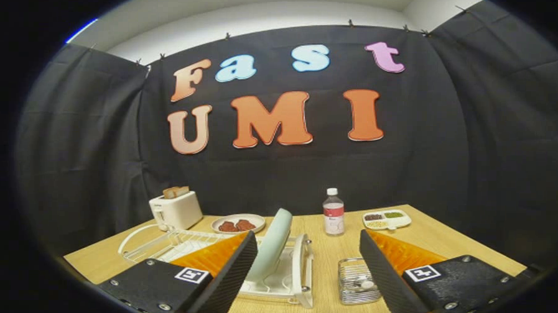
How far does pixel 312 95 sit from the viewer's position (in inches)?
30.65

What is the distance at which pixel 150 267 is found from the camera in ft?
0.225

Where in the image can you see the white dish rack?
(286, 280)

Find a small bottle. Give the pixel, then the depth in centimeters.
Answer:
[333,212], 53.2 centimeters

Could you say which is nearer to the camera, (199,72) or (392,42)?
(392,42)

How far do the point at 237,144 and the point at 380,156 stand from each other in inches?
23.27

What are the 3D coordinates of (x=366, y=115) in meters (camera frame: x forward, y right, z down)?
(0.742, 0.344, -0.190)

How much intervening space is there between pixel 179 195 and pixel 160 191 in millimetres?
312

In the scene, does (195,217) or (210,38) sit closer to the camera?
(195,217)

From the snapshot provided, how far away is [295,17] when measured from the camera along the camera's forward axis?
2.731ft

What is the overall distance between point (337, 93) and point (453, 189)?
2.395 ft

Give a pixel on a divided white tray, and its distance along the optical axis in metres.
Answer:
[386, 219], 0.576 metres

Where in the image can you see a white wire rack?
(163, 243)

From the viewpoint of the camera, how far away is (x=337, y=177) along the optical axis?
77.1cm

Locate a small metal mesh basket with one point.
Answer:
(358, 281)

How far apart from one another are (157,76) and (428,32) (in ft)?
4.915

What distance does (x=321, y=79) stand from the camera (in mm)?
770

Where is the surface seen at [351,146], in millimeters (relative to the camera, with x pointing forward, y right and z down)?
(757, 280, -45)

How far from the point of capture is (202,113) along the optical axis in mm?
875

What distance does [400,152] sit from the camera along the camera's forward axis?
71.8cm

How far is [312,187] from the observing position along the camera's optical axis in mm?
790

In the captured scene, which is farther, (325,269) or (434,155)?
(434,155)

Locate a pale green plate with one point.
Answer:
[274,243]
